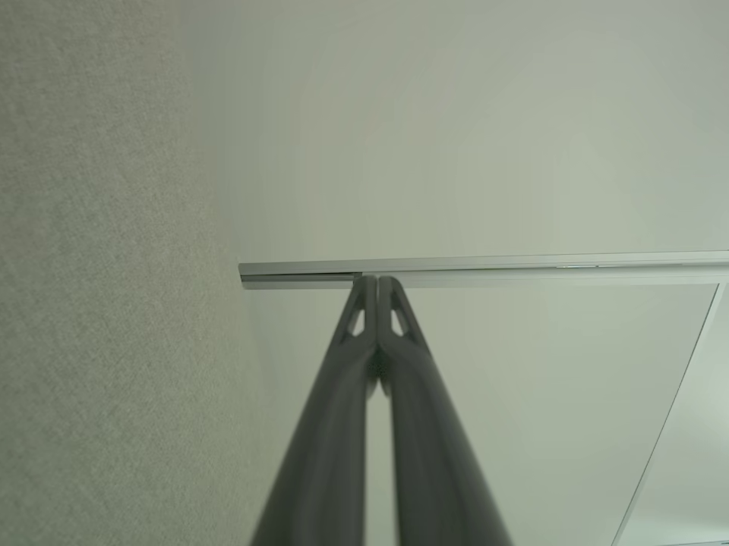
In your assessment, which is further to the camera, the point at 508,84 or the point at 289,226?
the point at 289,226

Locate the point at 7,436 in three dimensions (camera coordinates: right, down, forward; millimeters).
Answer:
(-147, 68, 157)

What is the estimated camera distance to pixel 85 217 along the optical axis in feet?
0.660

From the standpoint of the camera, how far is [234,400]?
1.245 ft

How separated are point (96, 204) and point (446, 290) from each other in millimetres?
640

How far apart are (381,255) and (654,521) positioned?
3.887 feet

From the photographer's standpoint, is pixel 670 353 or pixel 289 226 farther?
pixel 670 353

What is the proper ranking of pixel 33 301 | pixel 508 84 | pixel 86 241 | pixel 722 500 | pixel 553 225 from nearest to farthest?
pixel 33 301, pixel 86 241, pixel 508 84, pixel 553 225, pixel 722 500

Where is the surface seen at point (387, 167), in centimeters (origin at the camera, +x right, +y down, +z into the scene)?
(4.3, -18.7, 65.6)

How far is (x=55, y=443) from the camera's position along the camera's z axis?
17.9cm

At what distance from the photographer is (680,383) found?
821 mm

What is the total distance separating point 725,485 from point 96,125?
1.546m

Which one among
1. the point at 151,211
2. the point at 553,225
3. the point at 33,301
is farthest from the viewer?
the point at 553,225

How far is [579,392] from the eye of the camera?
2.809ft

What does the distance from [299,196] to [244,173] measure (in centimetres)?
10.2

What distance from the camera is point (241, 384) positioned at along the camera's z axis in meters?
0.402

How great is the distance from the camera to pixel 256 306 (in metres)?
0.795

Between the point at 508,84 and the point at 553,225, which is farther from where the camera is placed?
the point at 553,225

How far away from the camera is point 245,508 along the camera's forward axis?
39.5 cm

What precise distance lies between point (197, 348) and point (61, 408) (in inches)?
5.11

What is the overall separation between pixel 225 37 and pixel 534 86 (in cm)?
49.8

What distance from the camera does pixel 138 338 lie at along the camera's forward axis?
0.240 metres

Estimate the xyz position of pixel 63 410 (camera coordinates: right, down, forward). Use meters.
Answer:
(-0.145, 0.066, 0.184)
